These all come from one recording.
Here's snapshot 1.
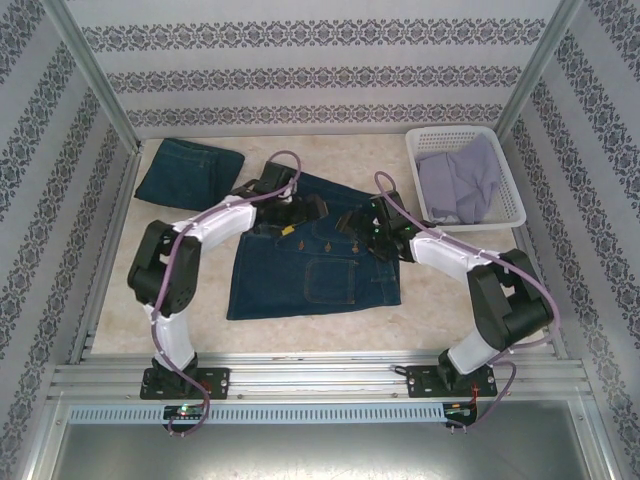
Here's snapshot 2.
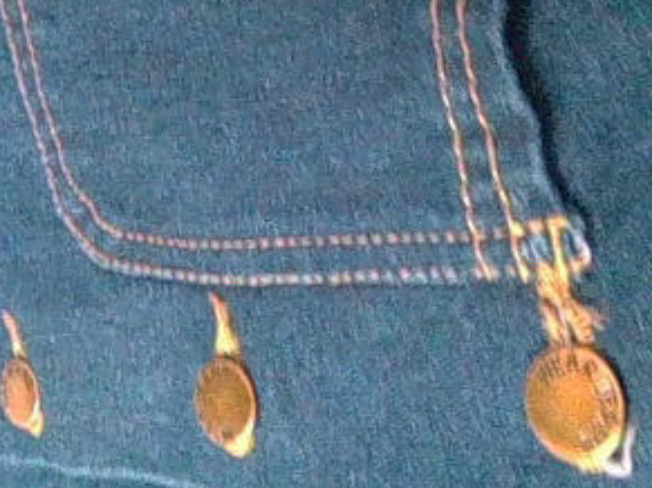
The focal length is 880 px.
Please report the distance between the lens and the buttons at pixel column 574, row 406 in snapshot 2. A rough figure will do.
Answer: 0.13 m
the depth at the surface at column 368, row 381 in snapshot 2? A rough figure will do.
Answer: 0.16 m
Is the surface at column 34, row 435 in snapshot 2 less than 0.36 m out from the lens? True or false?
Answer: True
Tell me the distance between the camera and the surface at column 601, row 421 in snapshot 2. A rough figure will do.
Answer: 0.13 m
